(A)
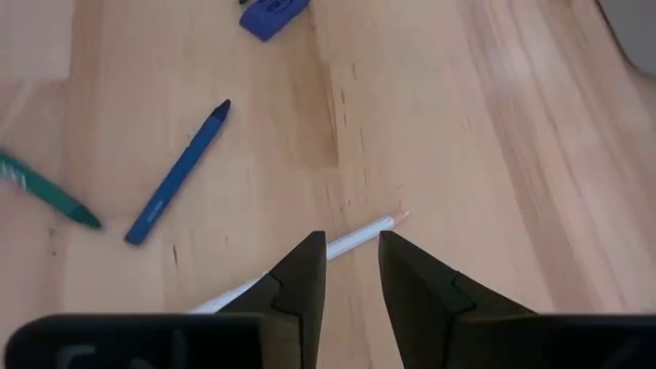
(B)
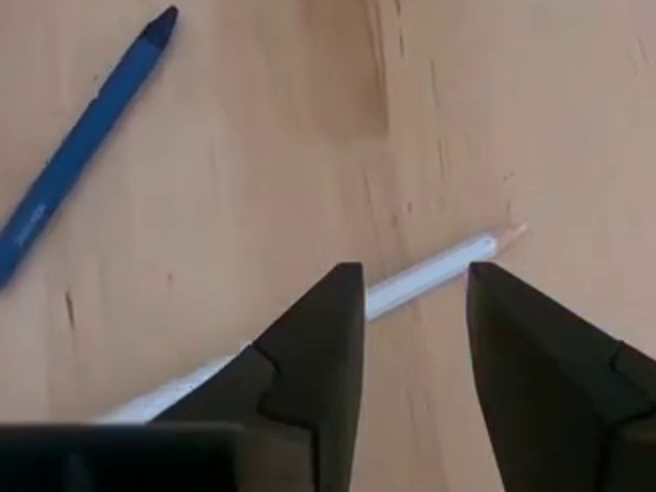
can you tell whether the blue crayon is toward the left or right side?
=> left
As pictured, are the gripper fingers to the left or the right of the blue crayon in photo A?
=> right
